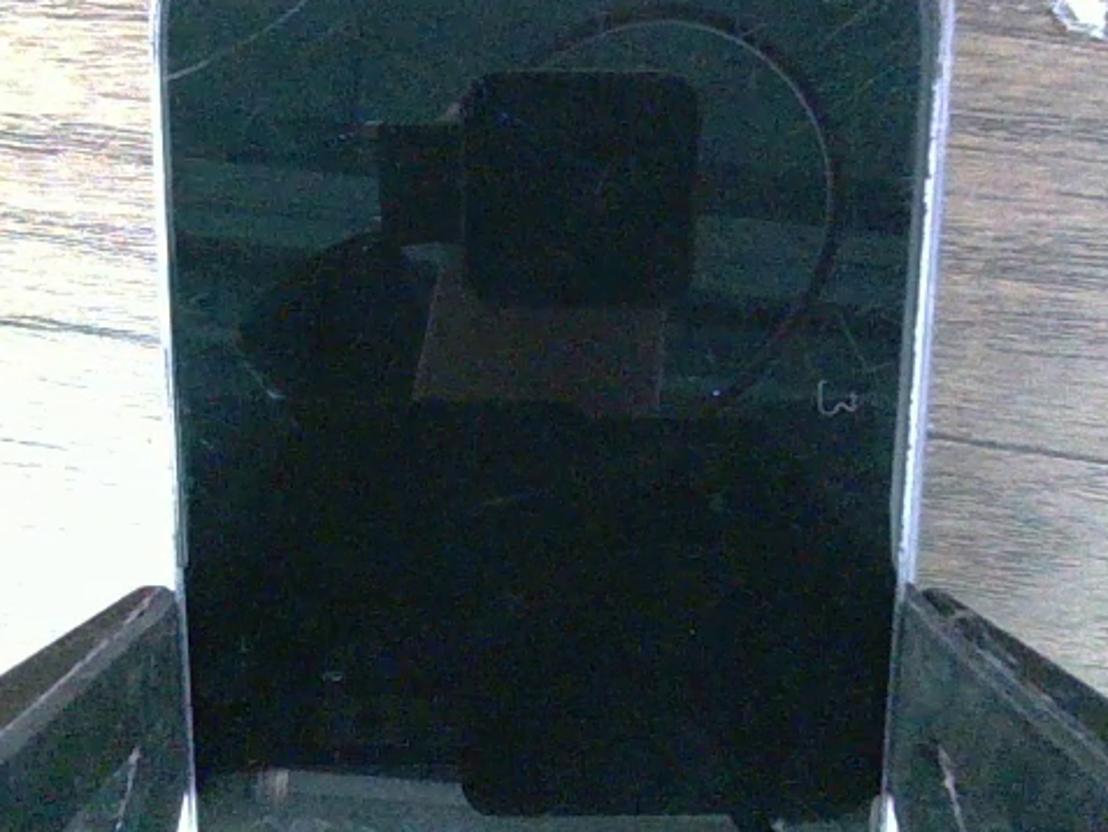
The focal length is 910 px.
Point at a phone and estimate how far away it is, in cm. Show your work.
Pixel: (554, 156)
Edges: (170, 366), (925, 366)
Size in the image = 925 - 170 = 755 px
Physical size: about 7.2 cm
Depth = focal length * physical size / size in the image = 910 * 7.2 / 755 = 8.7 cm
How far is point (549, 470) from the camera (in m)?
0.088
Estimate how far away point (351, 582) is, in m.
0.089
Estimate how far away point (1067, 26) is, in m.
0.094
